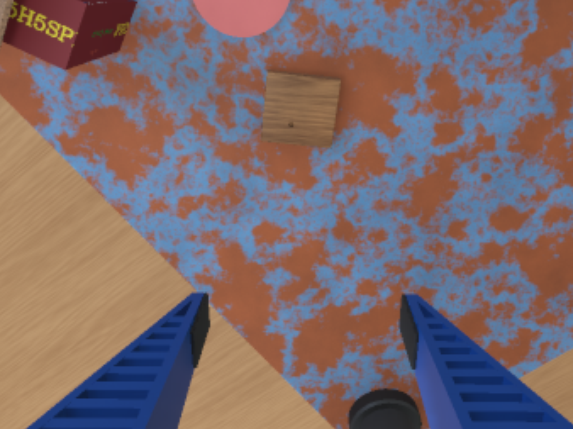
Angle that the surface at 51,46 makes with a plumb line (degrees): 90
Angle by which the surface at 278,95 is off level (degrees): 0
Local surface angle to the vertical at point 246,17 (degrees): 90
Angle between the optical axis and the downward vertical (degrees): 25
